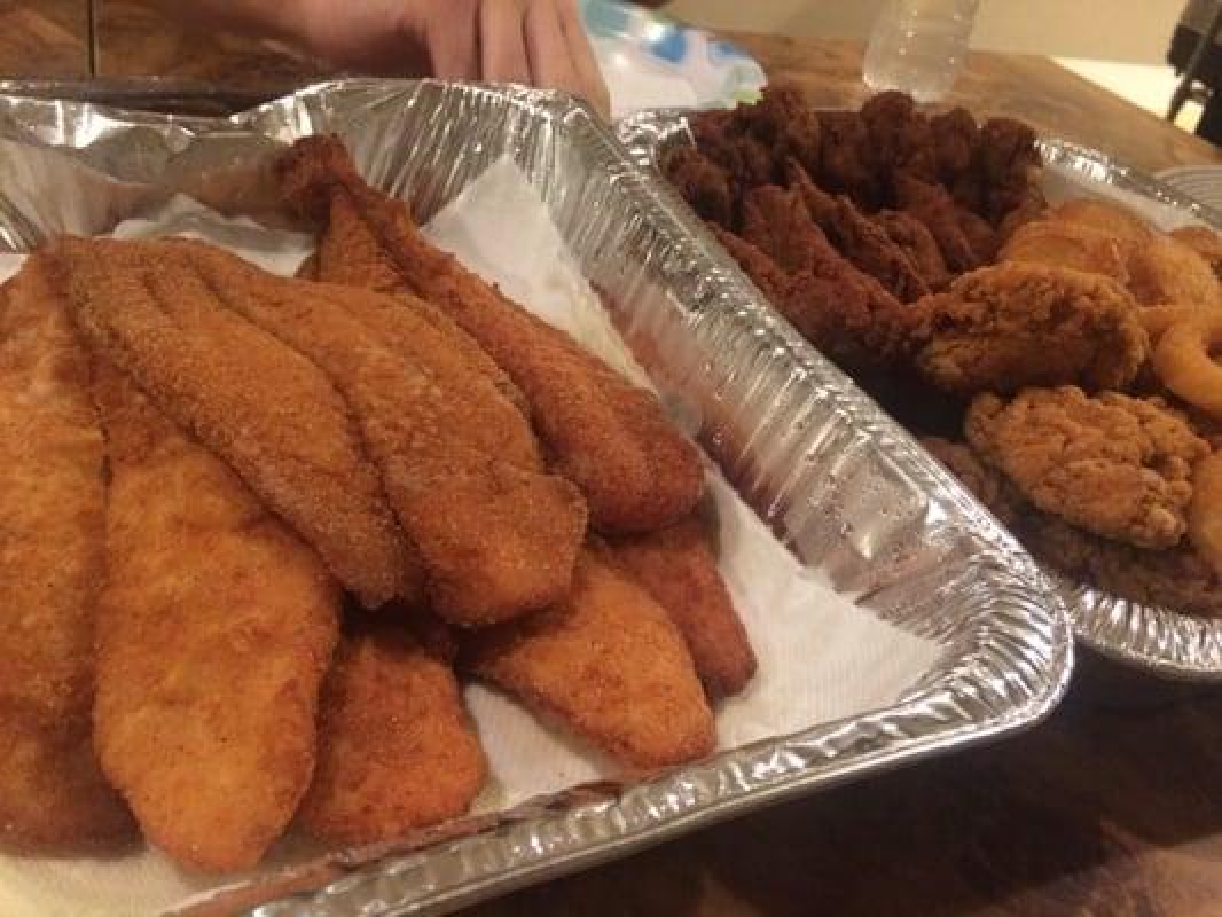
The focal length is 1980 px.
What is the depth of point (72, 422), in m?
0.657
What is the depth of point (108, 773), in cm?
56.0
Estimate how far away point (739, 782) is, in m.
0.571
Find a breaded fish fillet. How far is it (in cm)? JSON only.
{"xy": [205, 645], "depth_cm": 58.1}
